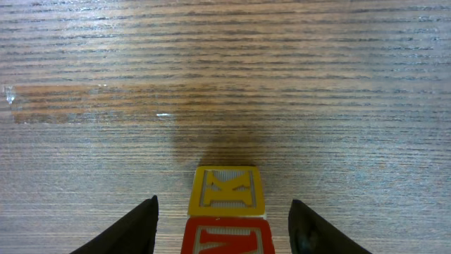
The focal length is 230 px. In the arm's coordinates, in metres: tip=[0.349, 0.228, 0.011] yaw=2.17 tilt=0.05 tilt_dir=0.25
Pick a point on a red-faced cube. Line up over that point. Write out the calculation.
Red-faced cube: at (216, 236)
Going straight down, the gripper lands at: (224, 176)
Offset right in the image ≈ -0.001 m
Offset up in the image ≈ 0.006 m (measured parallel to the ground, though from here the point appears below the landing spot)
Image right, in the arm's axes = (cos(yaw), sin(yaw)) = (cos(2.17), sin(2.17)) = (-0.564, 0.826)
Image up, in the arm's axes = (-sin(yaw), cos(yaw)) = (-0.826, -0.564)
Move = offset right · image right + offset up · image up = -0.001 · (-0.564, 0.826) + 0.006 · (-0.826, -0.564) = (-0.004, -0.004) m
Target = tip + move = (0.349, 0.228) + (-0.004, -0.004) = (0.345, 0.224) m
Length of the move = √((-0.004)² + (-0.004)²) = 0.006 m
Lined up already (within 0.02 m)? 0.006 < 0.02, so yes
